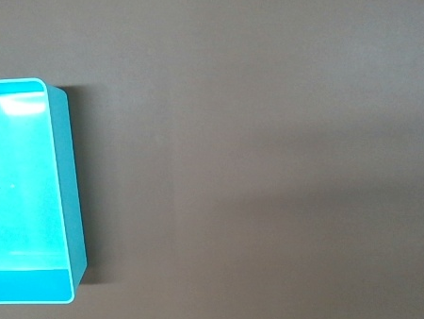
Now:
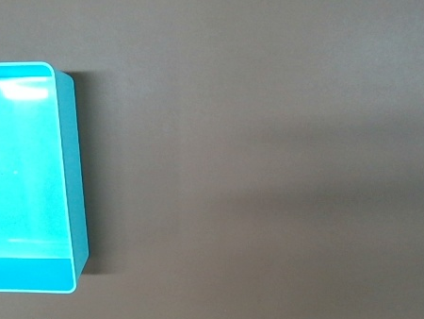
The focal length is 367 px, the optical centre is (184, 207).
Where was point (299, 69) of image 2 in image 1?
[286, 76]
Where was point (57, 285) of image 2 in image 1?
[55, 296]
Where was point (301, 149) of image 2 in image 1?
[293, 154]
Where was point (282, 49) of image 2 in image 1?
[269, 57]
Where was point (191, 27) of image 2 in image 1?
[180, 39]
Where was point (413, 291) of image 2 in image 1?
[410, 291]
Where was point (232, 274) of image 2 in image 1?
[229, 279]
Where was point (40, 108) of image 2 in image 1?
[35, 122]
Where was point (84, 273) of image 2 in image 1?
[82, 283]
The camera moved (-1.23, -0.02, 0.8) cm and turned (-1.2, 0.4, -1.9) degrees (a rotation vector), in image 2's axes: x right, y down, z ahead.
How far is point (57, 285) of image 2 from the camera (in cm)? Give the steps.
Match in image 1: (55, 296)
Lens distortion: small
Without the rotation = (55, 296) rotated by (1.2, -0.4, 1.9) degrees = (50, 284)
Disparity in x = 50 − 57 = -7 px, too small to triangulate
Depth ≈ 56.0 cm
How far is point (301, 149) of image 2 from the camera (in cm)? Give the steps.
Match in image 1: (293, 154)
Lens distortion: small
Without the rotation = (293, 154) rotated by (1.2, -0.4, 1.9) degrees = (292, 150)
Disparity in x = 292 − 301 = -9 px, too small to triangulate
Depth ≈ 56.7 cm
